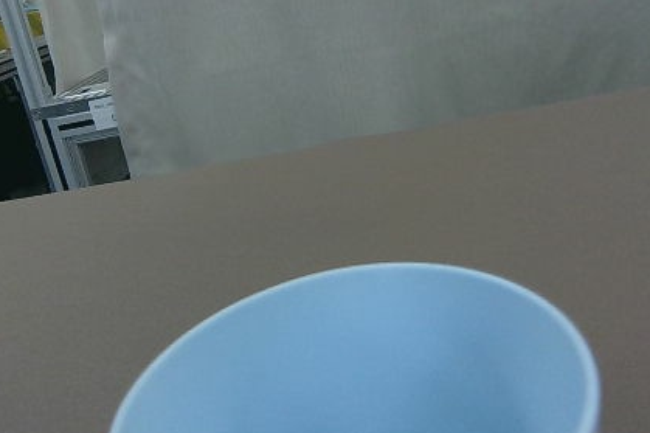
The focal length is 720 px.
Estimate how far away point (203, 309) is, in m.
0.329
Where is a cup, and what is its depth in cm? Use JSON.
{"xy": [374, 371], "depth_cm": 18.0}
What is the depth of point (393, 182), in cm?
43.1
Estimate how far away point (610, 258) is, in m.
0.296
